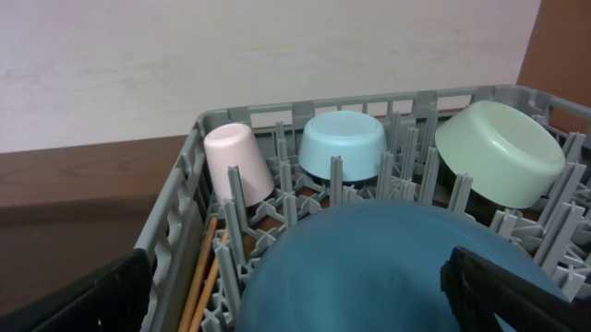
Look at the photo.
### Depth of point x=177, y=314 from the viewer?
23.3 centimeters

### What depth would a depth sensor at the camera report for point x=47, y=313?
6.0 centimeters

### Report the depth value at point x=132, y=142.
58.4 centimeters

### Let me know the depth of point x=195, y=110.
58.5 centimeters

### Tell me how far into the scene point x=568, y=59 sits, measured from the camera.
51.6 centimeters

